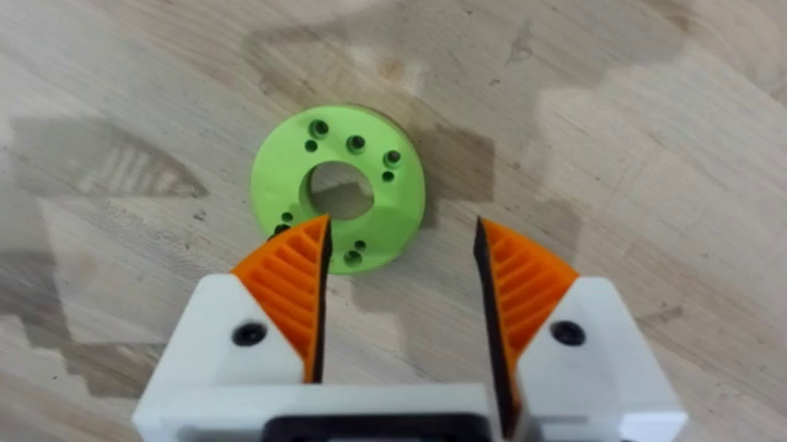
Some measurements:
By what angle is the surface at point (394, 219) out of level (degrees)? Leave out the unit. 2
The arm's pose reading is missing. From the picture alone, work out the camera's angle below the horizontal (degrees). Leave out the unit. 70
